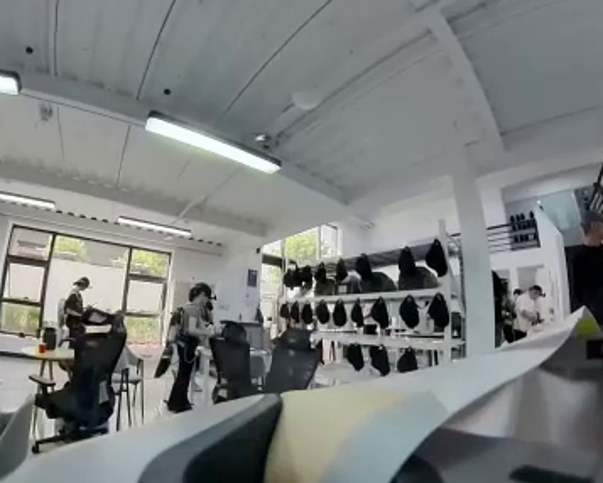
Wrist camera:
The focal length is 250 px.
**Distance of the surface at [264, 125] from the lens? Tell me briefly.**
Somewhere near 2.25 m.

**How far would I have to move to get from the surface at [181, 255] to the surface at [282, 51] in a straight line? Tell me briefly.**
Roughly 4.07 m.

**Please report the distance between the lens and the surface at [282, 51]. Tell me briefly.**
1.54 m or so.

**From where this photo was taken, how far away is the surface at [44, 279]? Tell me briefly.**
Roughly 3.17 m.

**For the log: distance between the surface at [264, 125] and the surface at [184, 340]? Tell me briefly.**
Approximately 2.28 m.

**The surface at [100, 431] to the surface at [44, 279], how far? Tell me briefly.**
My estimate is 3.46 m.

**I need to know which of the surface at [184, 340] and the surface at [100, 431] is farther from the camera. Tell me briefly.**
My answer is the surface at [184, 340].

